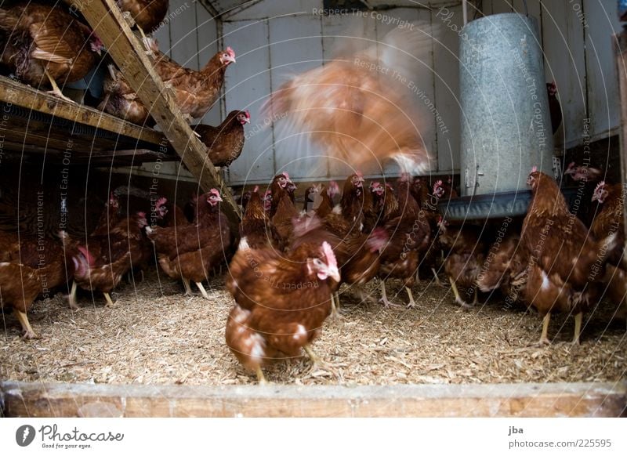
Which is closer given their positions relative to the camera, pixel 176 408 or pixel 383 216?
pixel 176 408

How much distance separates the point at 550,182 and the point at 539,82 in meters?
0.76

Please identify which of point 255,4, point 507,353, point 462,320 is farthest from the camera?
point 255,4

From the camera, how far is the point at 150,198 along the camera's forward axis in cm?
428

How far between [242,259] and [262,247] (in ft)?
2.92

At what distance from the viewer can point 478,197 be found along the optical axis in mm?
2309

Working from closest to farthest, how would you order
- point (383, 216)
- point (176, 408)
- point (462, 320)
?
point (176, 408) → point (462, 320) → point (383, 216)

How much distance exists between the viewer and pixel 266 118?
382cm

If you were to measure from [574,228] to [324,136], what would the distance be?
5.34 ft

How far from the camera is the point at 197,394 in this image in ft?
5.11

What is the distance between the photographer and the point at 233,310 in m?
1.85

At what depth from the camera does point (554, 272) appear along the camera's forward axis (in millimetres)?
2074

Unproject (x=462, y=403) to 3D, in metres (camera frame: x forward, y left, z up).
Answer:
(1.46, -0.50, -0.59)

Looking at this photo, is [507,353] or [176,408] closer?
[176,408]

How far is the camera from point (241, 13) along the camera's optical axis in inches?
203

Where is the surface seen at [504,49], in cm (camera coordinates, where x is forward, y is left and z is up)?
(255, -112, 104)

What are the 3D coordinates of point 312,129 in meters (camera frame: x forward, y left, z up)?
(3.08, 0.01, 0.70)

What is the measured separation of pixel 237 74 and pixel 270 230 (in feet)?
9.52

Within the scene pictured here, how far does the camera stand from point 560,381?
170 centimetres

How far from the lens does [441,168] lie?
541cm

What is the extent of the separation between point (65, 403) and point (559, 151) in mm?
3889

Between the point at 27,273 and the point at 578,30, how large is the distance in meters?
4.07
